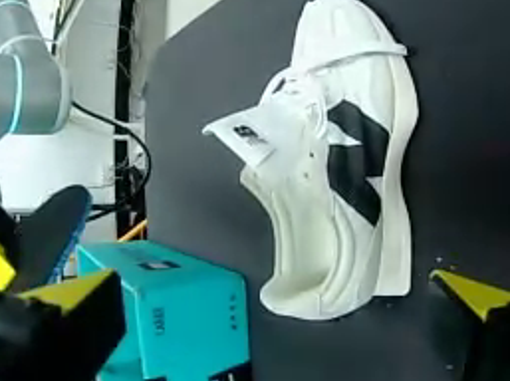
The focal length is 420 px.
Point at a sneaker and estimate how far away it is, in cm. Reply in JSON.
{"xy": [324, 139], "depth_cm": 31.9}
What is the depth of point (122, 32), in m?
3.406
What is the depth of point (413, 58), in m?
0.347
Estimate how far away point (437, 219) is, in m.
0.321
